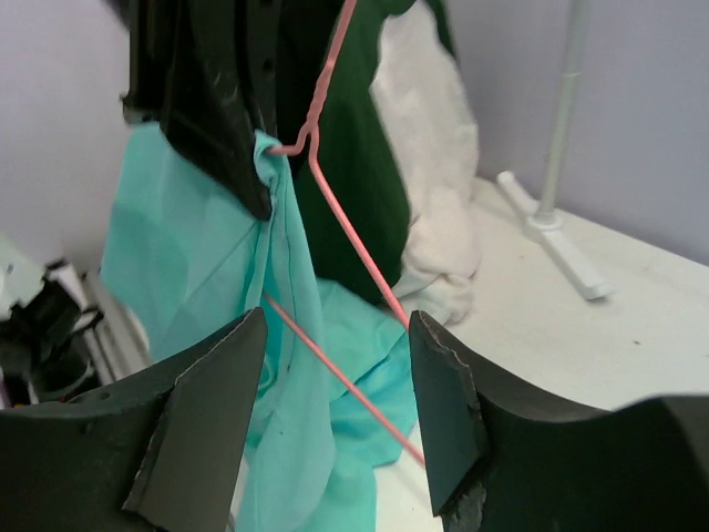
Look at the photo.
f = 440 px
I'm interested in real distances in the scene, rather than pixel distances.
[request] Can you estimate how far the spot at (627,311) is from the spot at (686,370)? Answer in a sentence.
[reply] distance from the spot at (686,370) to the spot at (627,311) is roughly 10.1 cm
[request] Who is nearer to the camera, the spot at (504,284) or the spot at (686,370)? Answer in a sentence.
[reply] Comparing the spot at (504,284) and the spot at (686,370), the smaller distance from the camera belongs to the spot at (686,370).
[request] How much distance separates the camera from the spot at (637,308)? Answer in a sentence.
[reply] In camera coordinates, the spot at (637,308) has a depth of 57.3 cm.
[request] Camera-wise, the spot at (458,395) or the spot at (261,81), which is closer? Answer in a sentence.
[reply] Of the spot at (458,395) and the spot at (261,81), the lower depth value goes to the spot at (458,395).
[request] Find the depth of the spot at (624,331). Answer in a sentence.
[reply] From the viewpoint of this photo, the spot at (624,331) is 54.4 cm away.
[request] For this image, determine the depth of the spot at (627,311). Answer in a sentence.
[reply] In camera coordinates, the spot at (627,311) has a depth of 56.9 cm.
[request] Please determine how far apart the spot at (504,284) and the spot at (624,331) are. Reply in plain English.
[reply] Straight-line distance, the spot at (504,284) to the spot at (624,331): 16.3 cm.
